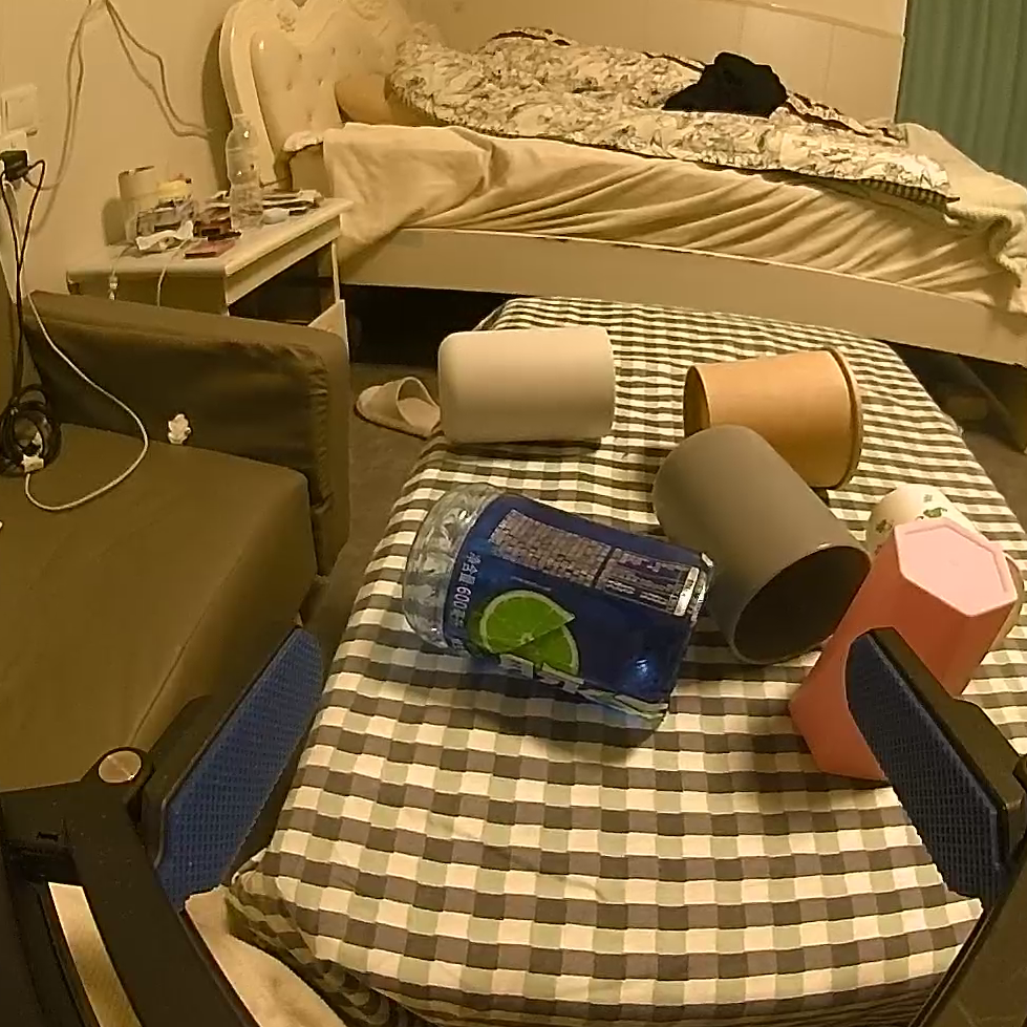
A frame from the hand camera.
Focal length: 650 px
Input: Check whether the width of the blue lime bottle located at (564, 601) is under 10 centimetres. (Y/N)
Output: Y
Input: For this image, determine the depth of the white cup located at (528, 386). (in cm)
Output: 36.7
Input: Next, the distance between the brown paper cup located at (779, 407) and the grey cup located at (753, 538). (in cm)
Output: 10.7
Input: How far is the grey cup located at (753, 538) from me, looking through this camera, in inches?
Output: 9.8
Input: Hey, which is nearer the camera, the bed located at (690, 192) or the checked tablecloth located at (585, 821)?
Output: checked tablecloth
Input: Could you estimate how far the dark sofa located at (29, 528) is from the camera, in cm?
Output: 53.6
